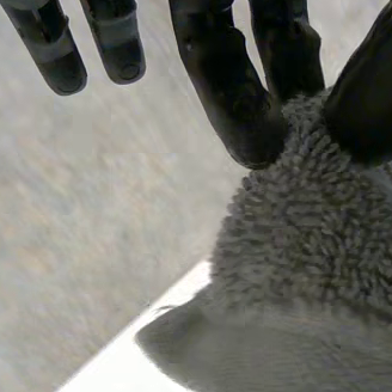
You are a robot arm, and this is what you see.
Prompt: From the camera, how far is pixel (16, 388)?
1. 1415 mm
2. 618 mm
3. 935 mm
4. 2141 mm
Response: 2. 618 mm

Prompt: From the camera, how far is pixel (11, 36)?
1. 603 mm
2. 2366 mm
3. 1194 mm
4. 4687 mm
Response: 1. 603 mm

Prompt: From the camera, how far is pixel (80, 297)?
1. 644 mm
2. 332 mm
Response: 1. 644 mm

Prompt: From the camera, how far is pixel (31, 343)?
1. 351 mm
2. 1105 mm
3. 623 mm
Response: 3. 623 mm

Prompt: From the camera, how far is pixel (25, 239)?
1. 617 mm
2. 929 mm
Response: 1. 617 mm

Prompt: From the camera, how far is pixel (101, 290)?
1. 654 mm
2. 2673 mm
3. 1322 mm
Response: 1. 654 mm

